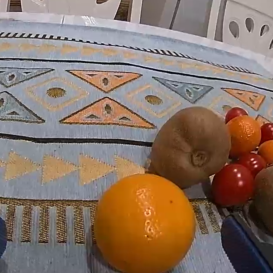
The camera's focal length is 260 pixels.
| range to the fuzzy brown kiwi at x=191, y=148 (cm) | 17.2 |
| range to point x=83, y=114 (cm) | 23.0 |
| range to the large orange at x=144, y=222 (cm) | 11.4 |
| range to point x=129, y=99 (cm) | 26.3 |
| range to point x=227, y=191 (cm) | 17.9 |
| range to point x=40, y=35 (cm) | 33.6 |
